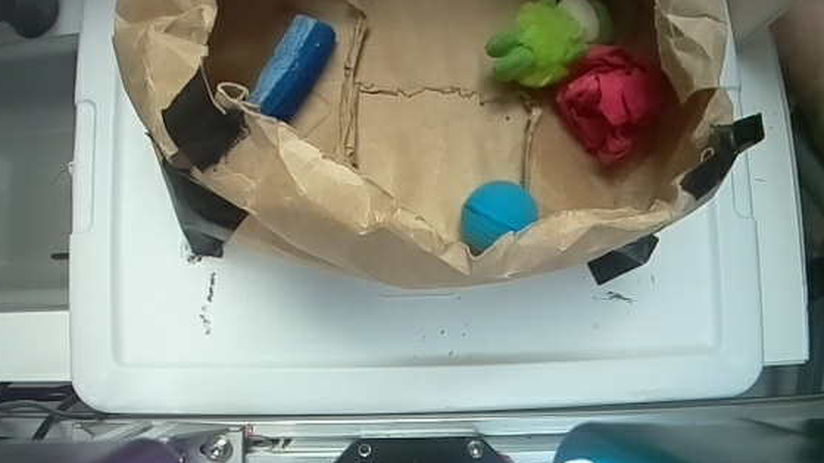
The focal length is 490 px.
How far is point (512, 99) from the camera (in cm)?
28.6
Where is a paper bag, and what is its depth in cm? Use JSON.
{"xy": [356, 187], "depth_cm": 16.1}
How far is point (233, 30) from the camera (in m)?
0.290
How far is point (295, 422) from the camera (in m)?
0.278
